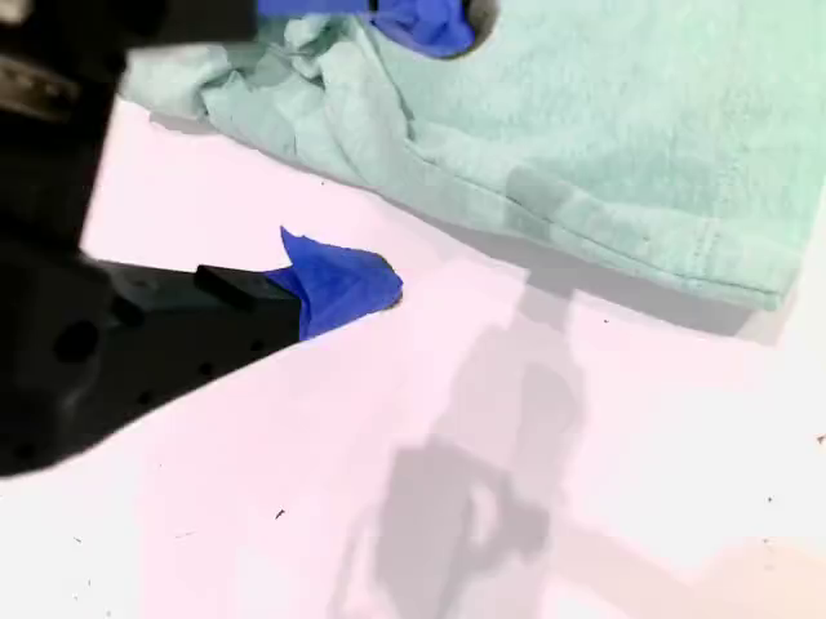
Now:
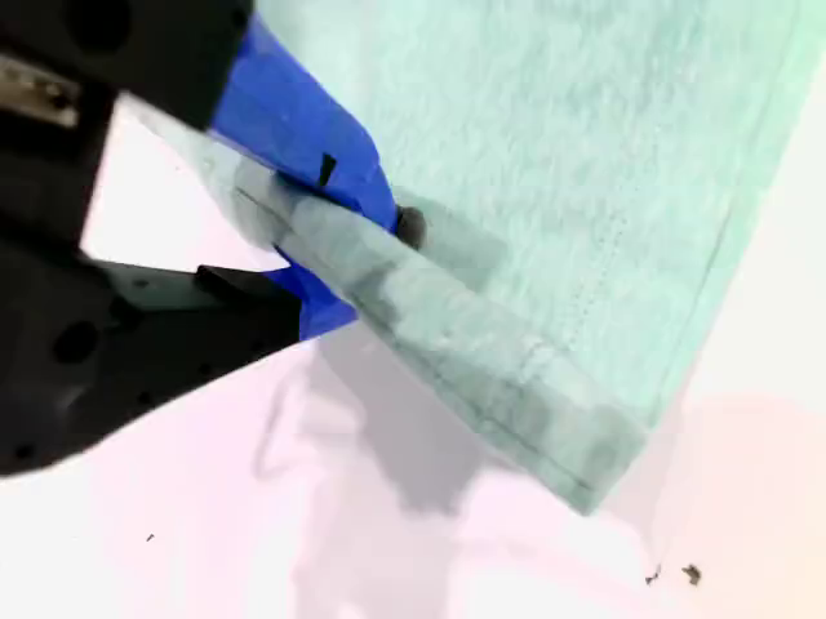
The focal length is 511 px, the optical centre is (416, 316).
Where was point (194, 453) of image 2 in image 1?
[318, 456]
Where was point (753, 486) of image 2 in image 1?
out of view
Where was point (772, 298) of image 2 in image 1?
out of view
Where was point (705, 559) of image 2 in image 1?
out of view
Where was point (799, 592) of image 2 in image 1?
out of view
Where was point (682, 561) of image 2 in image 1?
out of view
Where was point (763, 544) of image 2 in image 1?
out of view
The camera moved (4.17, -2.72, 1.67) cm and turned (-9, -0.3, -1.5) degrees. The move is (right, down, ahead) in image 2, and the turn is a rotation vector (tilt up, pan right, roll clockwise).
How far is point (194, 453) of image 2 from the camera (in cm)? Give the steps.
Same point in image 1: (318, 456)
Lens distortion: small
Corrected for the turn = (318, 456) rotated by (9, 0.3, 1.5) degrees = (321, 370)
Parallax in x = 321 − 194 = 127 px
Pixels from centre = 321 − 416 = -95 px
Depth = (focal length × move right − pixels from centre × move ahead) / parallax = (511 × 4.17 − (-95) × 1.67) / 127 = (2130.87 − (-158.65)) / 127 = 2289.52 / 127 = 18.0 cm
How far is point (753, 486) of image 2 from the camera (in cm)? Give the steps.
Same point in image 1: out of view, so can't triangulate
Depth by eye ≈ 8.2 cm
